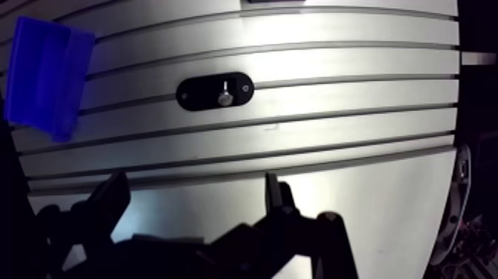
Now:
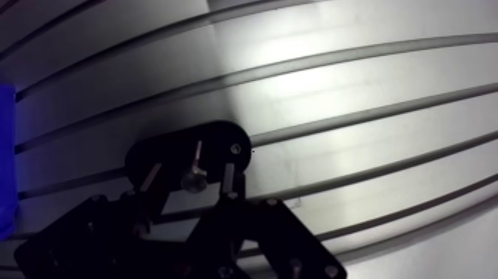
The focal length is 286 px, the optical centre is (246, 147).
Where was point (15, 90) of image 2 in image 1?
[95, 36]
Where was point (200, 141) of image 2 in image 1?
[225, 81]
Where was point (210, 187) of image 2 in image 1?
[226, 111]
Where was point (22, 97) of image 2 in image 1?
[99, 42]
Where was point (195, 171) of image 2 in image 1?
[226, 94]
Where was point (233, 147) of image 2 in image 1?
[244, 87]
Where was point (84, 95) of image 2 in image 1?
[152, 46]
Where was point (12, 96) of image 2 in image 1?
[92, 40]
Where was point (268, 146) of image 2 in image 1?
[264, 90]
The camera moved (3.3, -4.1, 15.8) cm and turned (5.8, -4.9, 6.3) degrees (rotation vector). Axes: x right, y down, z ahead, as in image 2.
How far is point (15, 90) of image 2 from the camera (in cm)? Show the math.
In image 1: (95, 36)
Lens distortion: too large to triangulate
Depth by eye ≈ 21.1 cm
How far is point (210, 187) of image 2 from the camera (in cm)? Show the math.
In image 1: (226, 111)
Lens distortion: small
Without the rotation = (226, 111) rotated by (-5.8, 4.9, -6.3) degrees = (248, 141)
Disparity in y = 141 - 187 = -46 px
Pixels from centre = 141 - 147 = -6 px
Depth = (focal length · move down - pixels from centre · move ahead) / disparity = (286 · (-4.1) - (-6) · 15.8) / (-46) = (-1172.6 - (-94.8)) / (-46) = -1077.8 / (-46) = 23.4 cm
